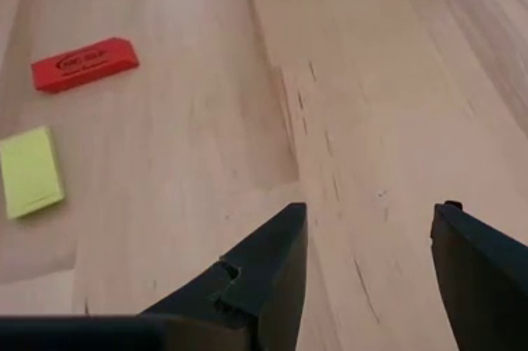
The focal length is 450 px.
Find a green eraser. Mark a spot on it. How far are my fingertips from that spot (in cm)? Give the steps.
Where the fingertips would meet: at (376, 219), depth ≈ 10.9 cm
Green eraser: at (31, 177), depth ≈ 19.0 cm
Ahead = object depth - fingertip depth = 19.0 - 10.9 = 8.1 cm
Right of the fingertips ≈ -13.8 cm
Down from the fingertips ≈ -0.4 cm
Straight-line distance = √(ahead² + right² + down²) = √(8.1² + (-13.8)² + (-0.4)²) = 16.0 cm
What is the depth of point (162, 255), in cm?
17.6
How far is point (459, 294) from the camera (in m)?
0.090
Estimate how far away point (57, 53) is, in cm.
24.3
